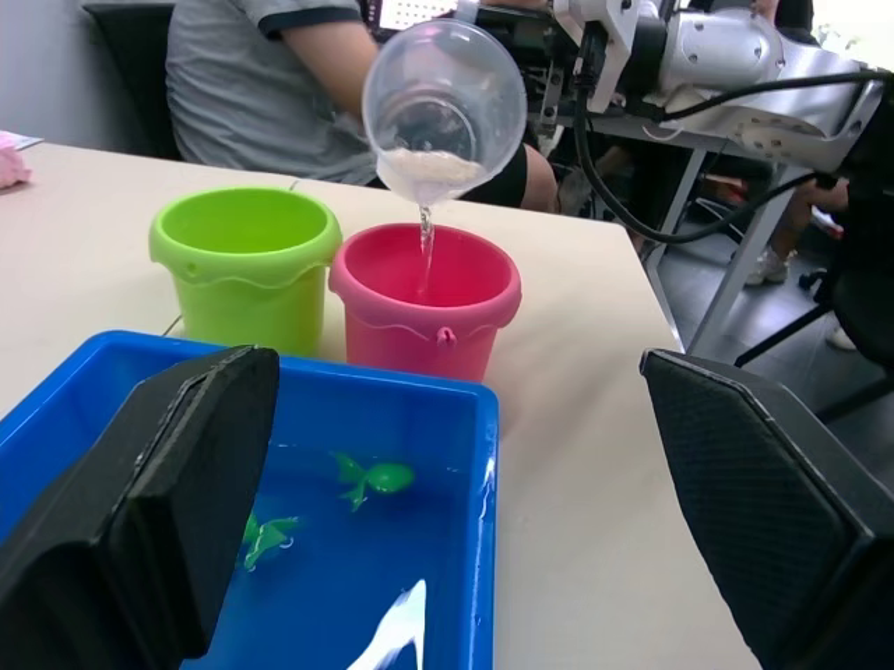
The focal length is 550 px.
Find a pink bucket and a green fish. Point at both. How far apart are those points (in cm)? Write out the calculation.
Pink bucket: at (436, 331), depth: about 30.6 cm
Green fish: at (386, 478), depth: about 28.7 cm
Offset in the image plane: about 8.1 cm
Depth offset = 30.6 - 28.7 = 1.9 cm
Straight-line distance = sqrt(offset in the image plane^2 + depth offset^2) = sqrt(8.1^2 + 1.9^2) = 8.3 cm
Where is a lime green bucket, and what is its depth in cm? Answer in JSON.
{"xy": [243, 278], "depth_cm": 31.6}
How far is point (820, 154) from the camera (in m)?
0.345
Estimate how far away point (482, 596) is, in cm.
18.6
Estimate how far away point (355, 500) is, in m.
0.284
